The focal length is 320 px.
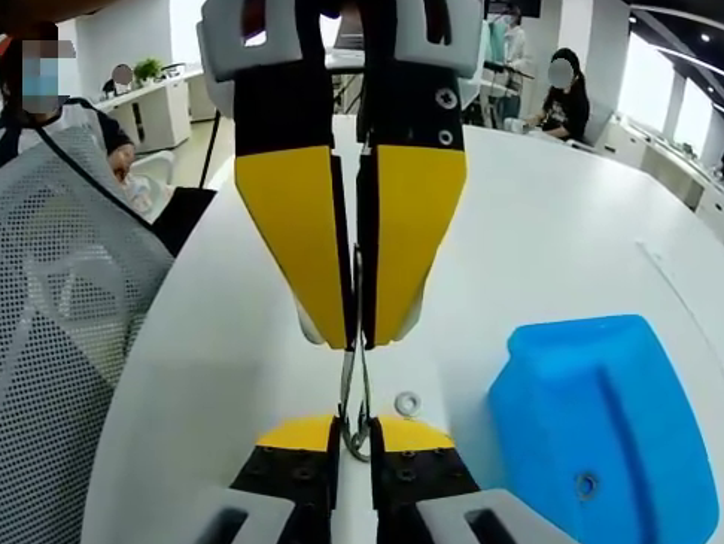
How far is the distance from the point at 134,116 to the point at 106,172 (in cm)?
358.1

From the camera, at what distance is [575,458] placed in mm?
129

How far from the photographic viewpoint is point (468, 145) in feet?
1.732

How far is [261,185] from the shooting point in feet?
0.199

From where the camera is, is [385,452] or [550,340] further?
[550,340]

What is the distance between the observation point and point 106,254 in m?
0.182

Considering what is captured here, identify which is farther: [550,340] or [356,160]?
[356,160]

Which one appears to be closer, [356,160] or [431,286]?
[431,286]

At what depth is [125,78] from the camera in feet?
7.655

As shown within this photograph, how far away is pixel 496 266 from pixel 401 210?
225mm

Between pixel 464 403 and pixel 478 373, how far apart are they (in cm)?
2.5

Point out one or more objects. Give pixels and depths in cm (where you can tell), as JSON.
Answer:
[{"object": "blue container", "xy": [550, 374], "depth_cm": 16.8}, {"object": "tweezers", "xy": [352, 383]}, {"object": "table", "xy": [535, 252], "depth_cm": 28.2}]

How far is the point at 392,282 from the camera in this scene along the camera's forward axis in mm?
70

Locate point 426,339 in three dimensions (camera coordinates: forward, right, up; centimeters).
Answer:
(20.1, 4.3, -4.4)

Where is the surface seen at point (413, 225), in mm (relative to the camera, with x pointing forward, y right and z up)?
(67, 11, 10)

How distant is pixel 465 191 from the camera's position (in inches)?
14.59

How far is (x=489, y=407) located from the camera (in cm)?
16.3

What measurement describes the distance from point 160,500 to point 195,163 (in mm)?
2764
